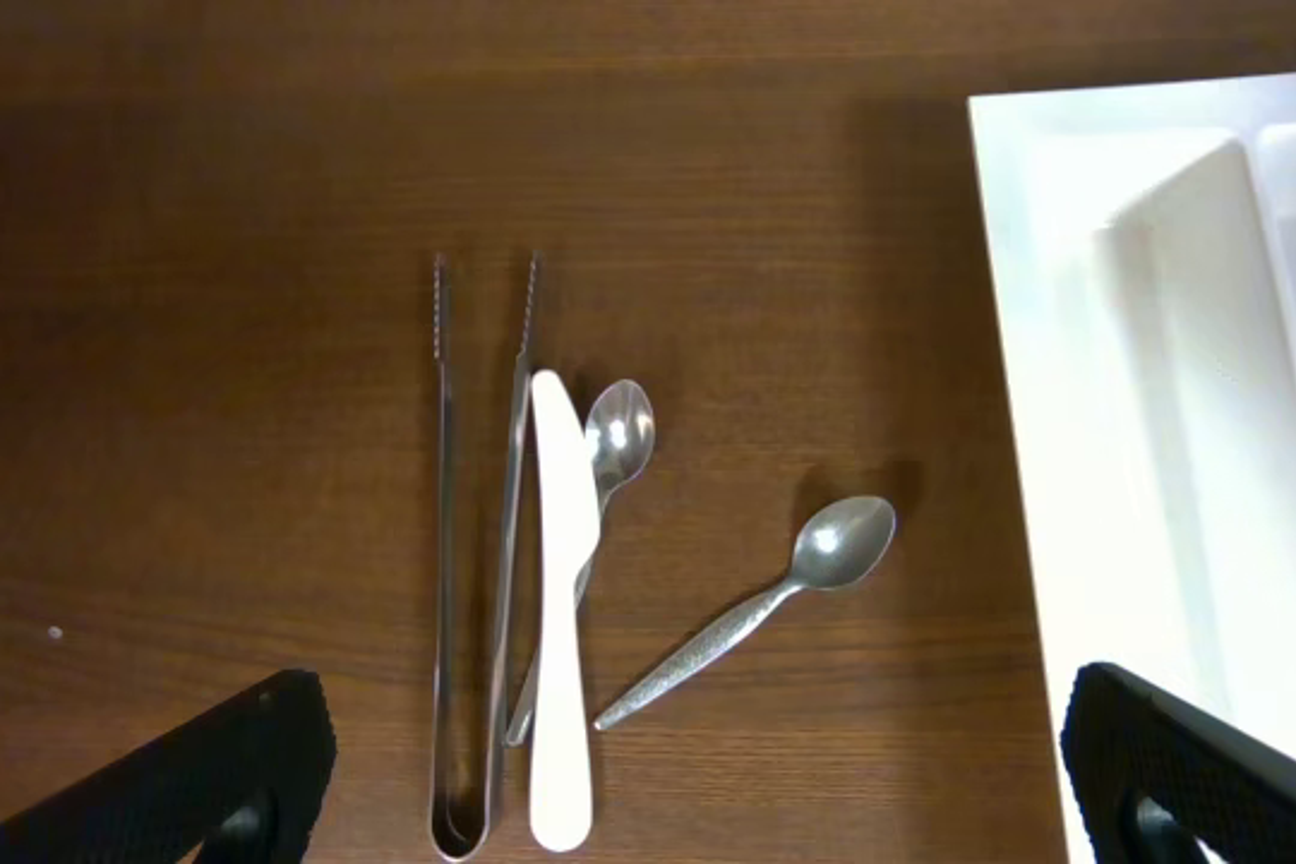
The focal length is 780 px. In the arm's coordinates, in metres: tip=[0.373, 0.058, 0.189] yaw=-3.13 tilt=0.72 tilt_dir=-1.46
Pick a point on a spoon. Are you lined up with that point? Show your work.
Spoon: pixel (848, 531)
Where the gripper would land if lowered straight down: (747, 664)
Error right in the picture ≈ 0.038 m
Error up in the picture ≈ 0.047 m
Picture right, in the arm's axes = (cos(yaw), sin(yaw)) = (cos(-3.13), sin(-3.13)) = (-1.000, -0.012)
Picture up, in the arm's axes = (-sin(yaw), cos(yaw)) = (0.012, -1.000)
Move = error right * picture right + error up * picture up = 0.038 * (-1.000, -0.012) + 0.047 * (0.012, -1.000) = (-0.037, -0.047) m
Goal = tip + move = (0.373, 0.058) + (-0.037, -0.047) = (0.336, 0.011) m
Length of the move = sqrt((-0.037)^2 + (-0.047)^2) = 0.060 m
Lined up (within 0.02 m)? 0.060 >= 0.02, so no
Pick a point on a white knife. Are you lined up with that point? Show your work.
White knife: pixel (570, 500)
Where the gripper would land if lowered straight down: (747, 664)
Error right in the picture ≈ -0.067 m
Error up in the picture ≈ 0.061 m
Picture right, in the arm's axes = (cos(yaw), sin(yaw)) = (cos(-3.13), sin(-3.13)) = (-1.000, -0.012)
Picture up, in the arm's axes = (-sin(yaw), cos(yaw)) = (0.012, -1.000)
Move = error right * picture right + error up * picture up = -0.067 * (-1.000, -0.012) + 0.061 * (0.012, -1.000) = (0.068, -0.060) m
Goal = tip + move = (0.373, 0.058) + (0.068, -0.060) = (0.441, -0.002) m
Length of the move = sqrt(0.068^2 + (-0.060)^2) = 0.091 m
Lined up (within 0.02 m)? 0.091 >= 0.02, so no
